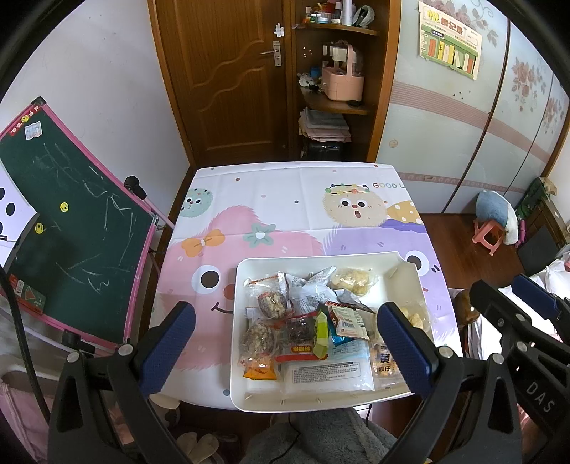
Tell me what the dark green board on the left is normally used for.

It is normally used for writing or drawing with chalk.

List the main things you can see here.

There is a tray of packets on a table with a cartoon cover, a chalkboard, a wooden door, shelves and a wall calendar.

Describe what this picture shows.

A pale bin full of assorted packaged items sits on a colourful cartoon-patterned table in a home, with black gripper parts visible at the lower edges.

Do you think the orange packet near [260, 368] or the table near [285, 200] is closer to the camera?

The orange packet

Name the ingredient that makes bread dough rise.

Yeast

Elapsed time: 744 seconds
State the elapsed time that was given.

The elapsed time is 744 seconds.

